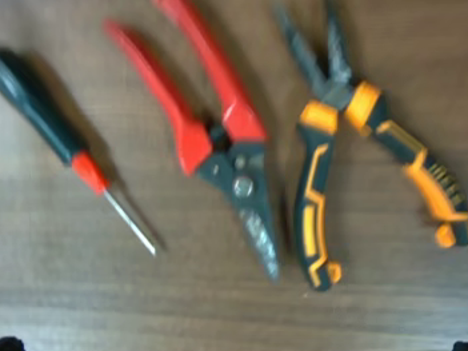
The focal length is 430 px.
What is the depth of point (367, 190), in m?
0.247
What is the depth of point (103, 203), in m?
0.261
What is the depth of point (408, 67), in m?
0.234
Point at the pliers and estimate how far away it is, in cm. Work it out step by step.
Pixel: (220, 150)
Edge pixels: (177, 152), (253, 111)
Apparent size = √((253 - 177)² + (152 - 111)²) = 86 px
True size ≈ 4.7 cm
Depth = focal length × true size / apparent size = 430 × 4.7 / 86 = 23.5 cm
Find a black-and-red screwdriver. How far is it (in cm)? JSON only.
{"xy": [12, 74], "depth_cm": 23.4}
